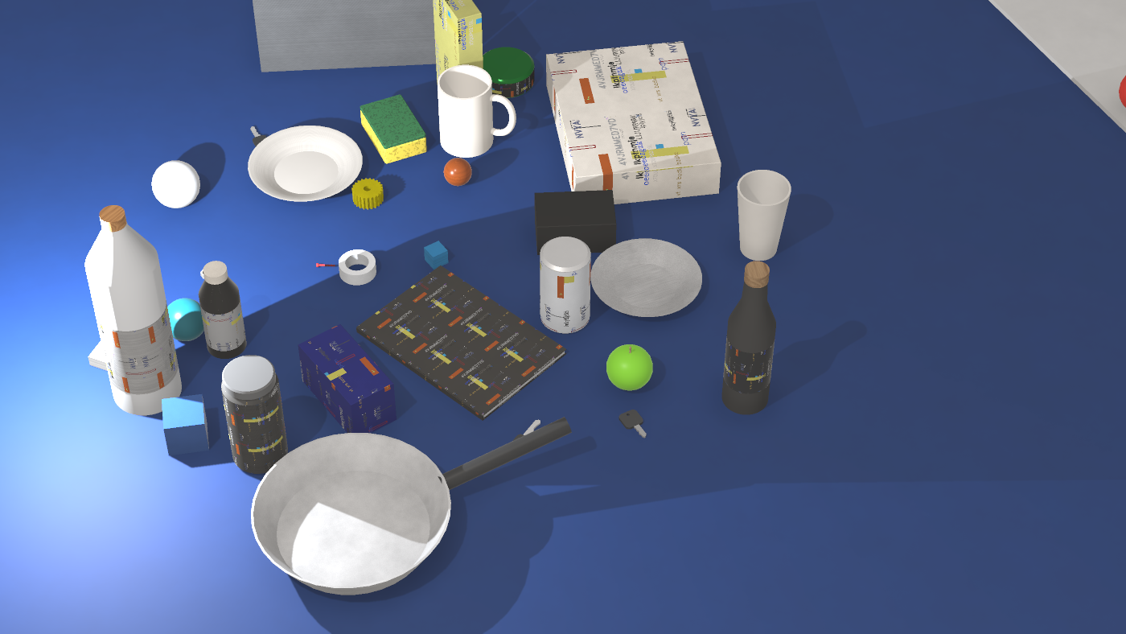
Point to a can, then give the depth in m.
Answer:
[509, 71], 3.165 m

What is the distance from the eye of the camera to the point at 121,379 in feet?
8.835

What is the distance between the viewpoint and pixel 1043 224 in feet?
9.807

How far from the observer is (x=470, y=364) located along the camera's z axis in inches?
109.72

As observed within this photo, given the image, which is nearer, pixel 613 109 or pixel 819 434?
pixel 819 434

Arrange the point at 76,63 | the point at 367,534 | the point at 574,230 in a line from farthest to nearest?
the point at 76,63
the point at 574,230
the point at 367,534

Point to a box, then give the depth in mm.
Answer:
(576, 218), 2917 mm

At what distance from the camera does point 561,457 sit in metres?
2.690

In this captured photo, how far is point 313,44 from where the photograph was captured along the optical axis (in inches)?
125.47

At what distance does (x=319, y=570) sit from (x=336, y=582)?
0.028 metres

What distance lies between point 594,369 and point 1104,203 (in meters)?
0.790

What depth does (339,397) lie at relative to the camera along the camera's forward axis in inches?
105.62

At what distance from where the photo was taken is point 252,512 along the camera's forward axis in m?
2.569

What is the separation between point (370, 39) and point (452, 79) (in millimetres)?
191

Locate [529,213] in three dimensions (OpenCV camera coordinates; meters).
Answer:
(-0.047, -0.145, 3.002)

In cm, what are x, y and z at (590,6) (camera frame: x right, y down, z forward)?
(4.3, -48.3, 333.1)

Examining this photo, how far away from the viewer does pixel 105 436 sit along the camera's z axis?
271.1 centimetres

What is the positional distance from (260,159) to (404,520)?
0.689 m

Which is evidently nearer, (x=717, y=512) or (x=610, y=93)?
(x=717, y=512)
